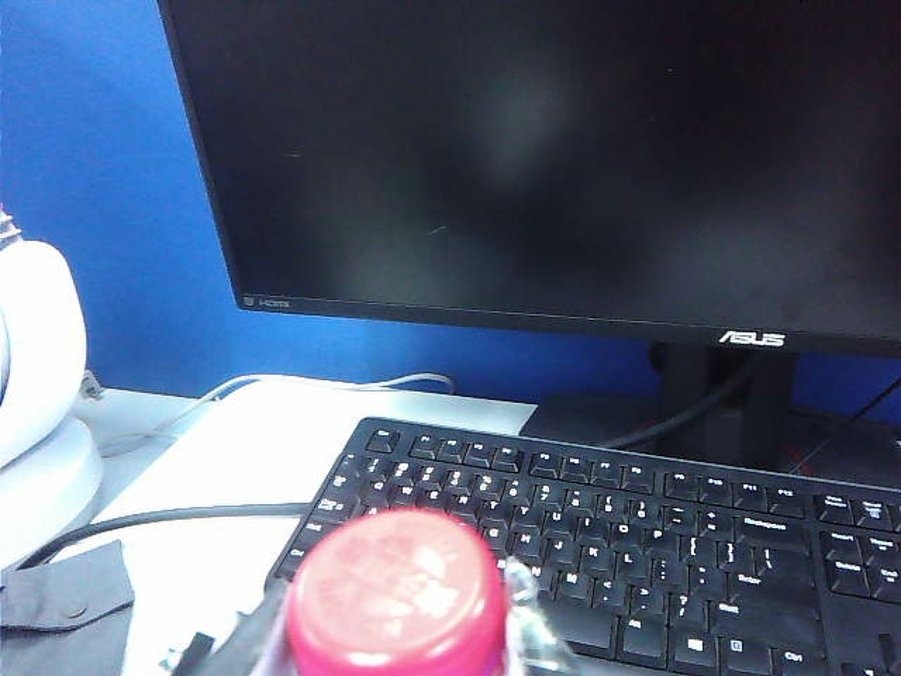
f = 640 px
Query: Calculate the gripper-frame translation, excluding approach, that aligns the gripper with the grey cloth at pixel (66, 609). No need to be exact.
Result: Jog 8 in to the left and 9 in down.
